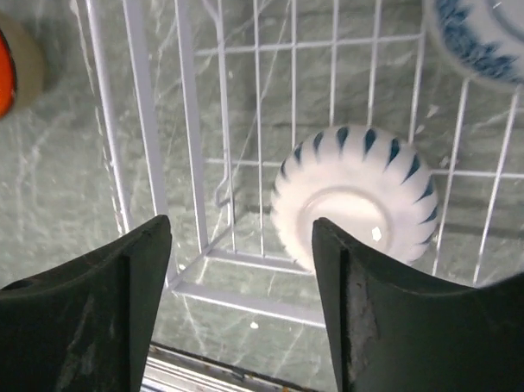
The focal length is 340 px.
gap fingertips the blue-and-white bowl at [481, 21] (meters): 0.144
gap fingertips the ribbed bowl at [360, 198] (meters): 0.079
